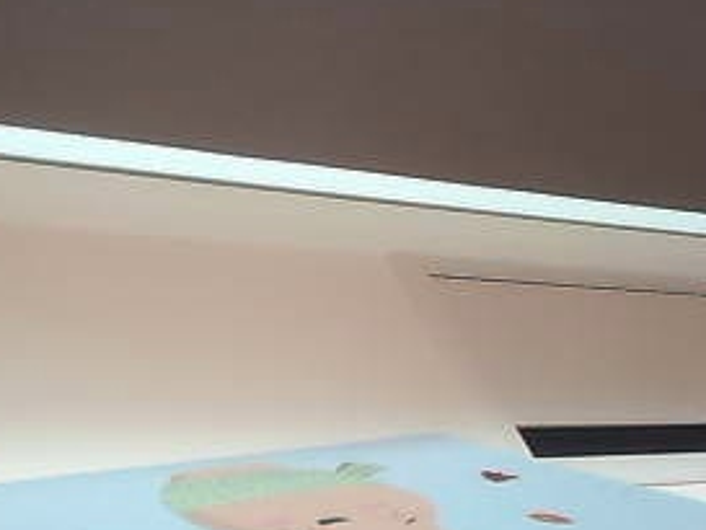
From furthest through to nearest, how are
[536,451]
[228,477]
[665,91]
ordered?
[665,91], [536,451], [228,477]

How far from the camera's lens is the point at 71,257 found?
38.8 cm

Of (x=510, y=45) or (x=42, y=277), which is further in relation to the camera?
(x=510, y=45)

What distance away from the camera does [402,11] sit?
1.367 ft

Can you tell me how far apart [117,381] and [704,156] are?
1.041ft

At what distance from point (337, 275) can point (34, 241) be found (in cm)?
11.9

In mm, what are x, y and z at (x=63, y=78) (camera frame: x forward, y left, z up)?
(381, 94, 60)

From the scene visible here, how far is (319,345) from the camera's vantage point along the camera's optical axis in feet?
1.357

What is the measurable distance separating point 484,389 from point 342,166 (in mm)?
103

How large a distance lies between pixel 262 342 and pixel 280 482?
0.086 m

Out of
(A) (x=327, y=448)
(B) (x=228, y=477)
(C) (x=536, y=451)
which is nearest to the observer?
(B) (x=228, y=477)

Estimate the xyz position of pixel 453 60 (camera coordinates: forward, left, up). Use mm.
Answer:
(444, -37, 75)

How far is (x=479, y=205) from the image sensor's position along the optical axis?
1.728ft

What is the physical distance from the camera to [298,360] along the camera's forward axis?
1.320 feet

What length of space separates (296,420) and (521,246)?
183 millimetres

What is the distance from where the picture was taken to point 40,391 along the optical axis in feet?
1.110

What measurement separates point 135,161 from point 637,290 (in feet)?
0.803

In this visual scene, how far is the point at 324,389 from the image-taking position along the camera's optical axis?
39.9cm

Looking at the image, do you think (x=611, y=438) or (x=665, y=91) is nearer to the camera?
(x=611, y=438)

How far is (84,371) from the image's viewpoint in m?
0.353

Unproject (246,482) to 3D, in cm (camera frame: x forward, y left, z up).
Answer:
(32.1, 2.9, -6.0)

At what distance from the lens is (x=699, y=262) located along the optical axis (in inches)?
23.47

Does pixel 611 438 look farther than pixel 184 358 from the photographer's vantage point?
Yes
